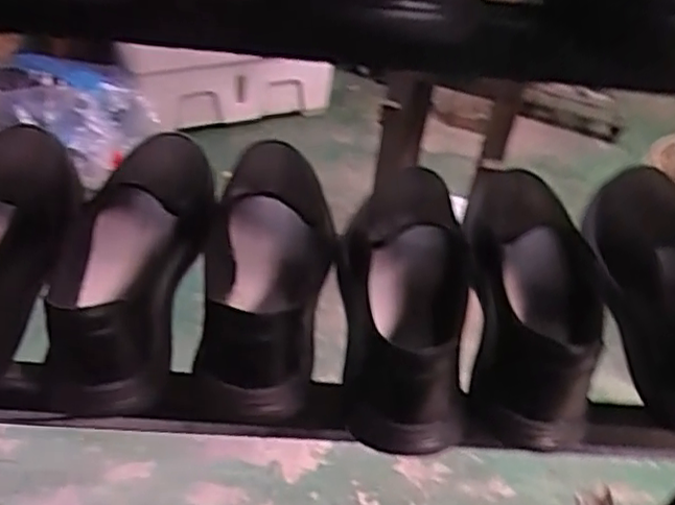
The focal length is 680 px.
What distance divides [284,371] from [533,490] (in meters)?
0.94

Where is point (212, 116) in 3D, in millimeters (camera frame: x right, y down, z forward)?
(-351, -384, 1919)

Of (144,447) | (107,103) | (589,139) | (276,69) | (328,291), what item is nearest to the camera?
(144,447)

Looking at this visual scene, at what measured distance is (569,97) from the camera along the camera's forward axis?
1.97 meters

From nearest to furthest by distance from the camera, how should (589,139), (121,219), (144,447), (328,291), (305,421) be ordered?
(305,421), (121,219), (144,447), (328,291), (589,139)

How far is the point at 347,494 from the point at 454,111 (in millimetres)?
1172

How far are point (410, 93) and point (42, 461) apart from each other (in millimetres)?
911

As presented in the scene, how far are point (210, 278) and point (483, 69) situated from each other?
1.244 feet

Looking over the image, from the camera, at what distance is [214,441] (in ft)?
3.95

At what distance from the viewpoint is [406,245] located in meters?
0.60

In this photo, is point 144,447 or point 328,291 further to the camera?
point 328,291

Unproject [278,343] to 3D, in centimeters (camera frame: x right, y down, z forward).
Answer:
(-4.0, 6.2, 46.6)

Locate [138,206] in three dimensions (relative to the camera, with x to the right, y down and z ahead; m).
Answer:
(-0.175, -0.041, 0.599)

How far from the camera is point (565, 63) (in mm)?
329

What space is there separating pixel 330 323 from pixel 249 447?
33.0 centimetres

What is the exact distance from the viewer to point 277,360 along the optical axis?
478 mm

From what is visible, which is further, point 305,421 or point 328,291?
point 328,291

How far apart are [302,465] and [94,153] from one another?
843mm

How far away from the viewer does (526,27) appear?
291mm

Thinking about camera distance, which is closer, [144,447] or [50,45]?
[144,447]

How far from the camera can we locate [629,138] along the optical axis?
218.6cm

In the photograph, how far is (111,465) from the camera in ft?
3.85

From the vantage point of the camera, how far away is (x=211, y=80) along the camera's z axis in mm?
1835
